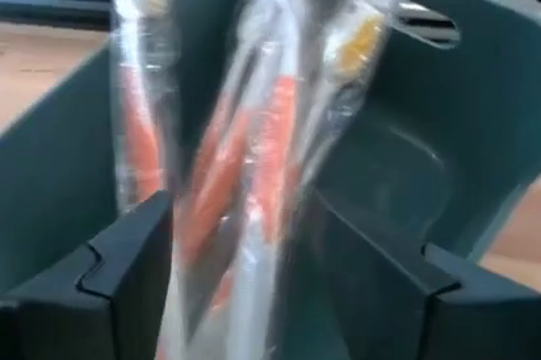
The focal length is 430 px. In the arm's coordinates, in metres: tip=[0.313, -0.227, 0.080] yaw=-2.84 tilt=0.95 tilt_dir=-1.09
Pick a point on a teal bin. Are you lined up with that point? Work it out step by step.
Teal bin: pixel (486, 105)
Going straight down, the gripper lands at: (267, 243)
Error right in the picture ≈ 0.082 m
Error up in the picture ≈ 0.047 m
Picture right, in the arm's axes = (cos(yaw), sin(yaw)) = (cos(-2.84), sin(-2.84)) = (-0.955, -0.297)
Picture up, in the arm's axes = (-sin(yaw), cos(yaw)) = (0.297, -0.955)
Move = error right · picture right + error up · picture up = 0.082 · (-0.955, -0.297) + 0.047 · (0.297, -0.955) = (-0.064, -0.069) m
Goal = tip + move = (0.313, -0.227) + (-0.064, -0.069) = (0.249, -0.296) m
Length of the move = √((-0.064)² + (-0.069)²) = 0.094 m
Lined up (within 0.02 m)? 0.094 ≥ 0.02, so no
